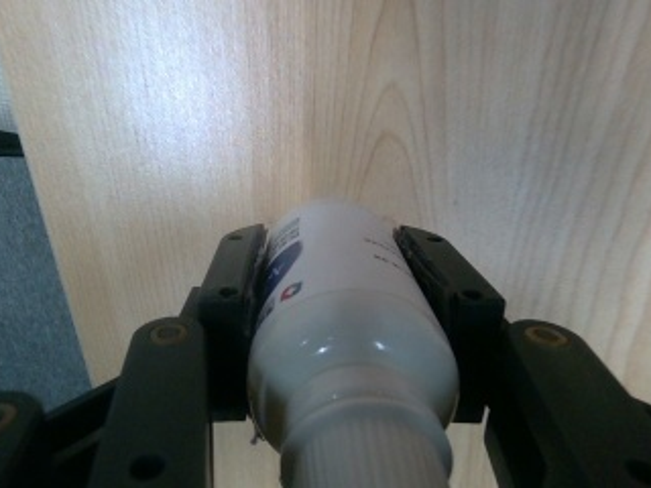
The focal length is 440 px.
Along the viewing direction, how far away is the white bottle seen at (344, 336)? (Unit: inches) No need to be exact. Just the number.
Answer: 3
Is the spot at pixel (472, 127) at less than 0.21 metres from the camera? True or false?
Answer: true
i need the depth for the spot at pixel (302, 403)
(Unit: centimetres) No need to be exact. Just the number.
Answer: 6
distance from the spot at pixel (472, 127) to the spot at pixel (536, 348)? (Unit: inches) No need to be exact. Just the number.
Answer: 4
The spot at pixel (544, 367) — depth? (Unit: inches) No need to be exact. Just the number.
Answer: 3
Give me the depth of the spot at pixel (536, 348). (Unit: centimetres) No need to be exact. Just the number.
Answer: 7
